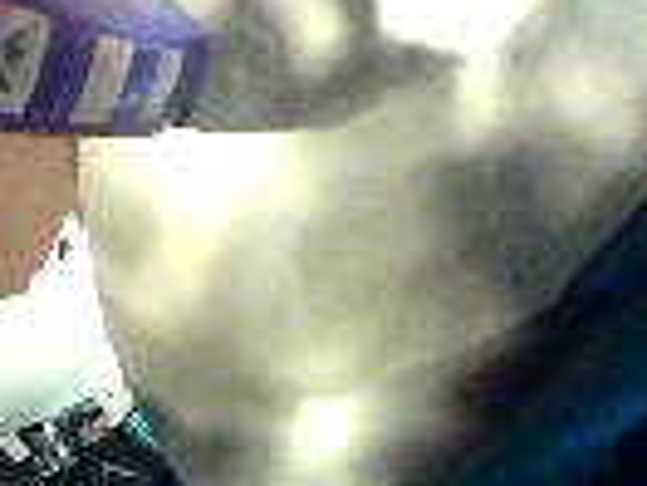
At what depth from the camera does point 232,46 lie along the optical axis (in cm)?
12.7

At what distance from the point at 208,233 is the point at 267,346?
0.050 metres

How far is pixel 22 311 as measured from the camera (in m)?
0.242

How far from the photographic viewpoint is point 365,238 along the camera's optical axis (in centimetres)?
13.1

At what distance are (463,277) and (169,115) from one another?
11.0cm

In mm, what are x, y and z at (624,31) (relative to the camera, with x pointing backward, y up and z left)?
(-90, 53, -103)

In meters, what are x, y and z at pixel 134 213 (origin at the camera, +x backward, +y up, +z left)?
(-0.162, 0.007, 0.084)

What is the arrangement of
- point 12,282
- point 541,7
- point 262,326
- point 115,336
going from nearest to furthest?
point 541,7
point 262,326
point 115,336
point 12,282

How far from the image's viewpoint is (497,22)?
3.94 inches

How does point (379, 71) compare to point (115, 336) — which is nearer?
point (379, 71)

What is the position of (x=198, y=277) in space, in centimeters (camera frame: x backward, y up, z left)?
(-15.7, -1.6, 5.0)

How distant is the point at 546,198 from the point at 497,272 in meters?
0.027

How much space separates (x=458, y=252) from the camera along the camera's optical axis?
0.124 metres

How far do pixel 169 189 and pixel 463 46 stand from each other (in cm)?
12.7

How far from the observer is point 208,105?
13.6 centimetres

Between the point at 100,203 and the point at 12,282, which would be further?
the point at 12,282

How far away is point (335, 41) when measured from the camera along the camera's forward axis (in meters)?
0.116

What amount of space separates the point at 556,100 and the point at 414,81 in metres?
0.047

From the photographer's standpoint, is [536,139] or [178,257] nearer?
[536,139]

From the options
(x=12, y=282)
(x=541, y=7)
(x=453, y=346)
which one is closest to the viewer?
(x=541, y=7)

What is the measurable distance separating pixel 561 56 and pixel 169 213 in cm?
15.8

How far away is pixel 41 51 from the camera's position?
57 millimetres

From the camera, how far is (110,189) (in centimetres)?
16.4
